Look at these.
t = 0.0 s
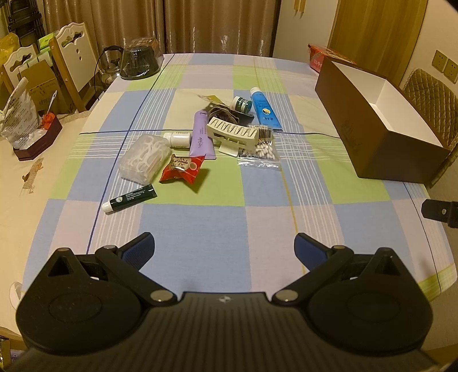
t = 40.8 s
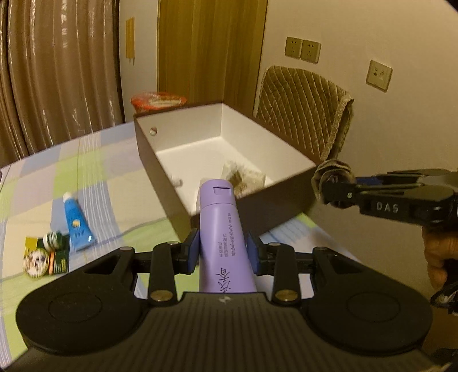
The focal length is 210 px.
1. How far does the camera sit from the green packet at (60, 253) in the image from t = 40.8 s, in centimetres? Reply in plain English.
27.0 cm from the camera.
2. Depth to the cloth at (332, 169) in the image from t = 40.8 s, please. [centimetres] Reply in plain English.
That's 20.7 cm.
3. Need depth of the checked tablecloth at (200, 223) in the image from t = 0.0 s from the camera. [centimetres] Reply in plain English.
Roughly 27.5 cm.
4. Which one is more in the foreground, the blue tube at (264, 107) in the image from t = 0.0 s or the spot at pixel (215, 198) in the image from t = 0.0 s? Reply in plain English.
The closer one is the spot at pixel (215, 198) in the image from t = 0.0 s.
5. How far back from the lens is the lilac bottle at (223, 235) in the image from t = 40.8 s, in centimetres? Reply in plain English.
It's roughly 13.3 cm from the lens.
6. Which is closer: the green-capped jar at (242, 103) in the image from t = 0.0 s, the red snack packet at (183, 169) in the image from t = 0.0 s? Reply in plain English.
the red snack packet
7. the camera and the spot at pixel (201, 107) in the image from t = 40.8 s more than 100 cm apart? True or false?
False.
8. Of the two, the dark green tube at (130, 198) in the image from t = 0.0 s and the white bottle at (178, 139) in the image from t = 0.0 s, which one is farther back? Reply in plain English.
That would be the white bottle.
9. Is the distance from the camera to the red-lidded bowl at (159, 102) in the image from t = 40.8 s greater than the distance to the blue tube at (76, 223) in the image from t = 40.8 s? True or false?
True.
